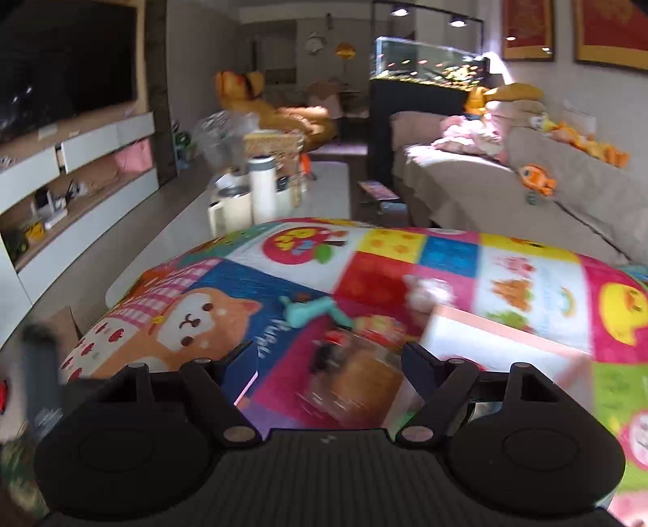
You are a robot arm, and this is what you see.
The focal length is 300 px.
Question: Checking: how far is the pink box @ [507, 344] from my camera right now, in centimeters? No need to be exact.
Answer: 27 cm

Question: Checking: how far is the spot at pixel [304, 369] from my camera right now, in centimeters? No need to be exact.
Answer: 32 cm

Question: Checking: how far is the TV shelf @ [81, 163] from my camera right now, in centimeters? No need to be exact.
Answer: 138 cm

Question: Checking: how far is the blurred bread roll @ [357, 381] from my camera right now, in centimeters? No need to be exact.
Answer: 27 cm

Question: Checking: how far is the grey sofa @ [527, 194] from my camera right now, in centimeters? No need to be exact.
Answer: 109 cm

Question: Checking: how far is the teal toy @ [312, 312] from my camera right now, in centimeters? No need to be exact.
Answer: 38 cm

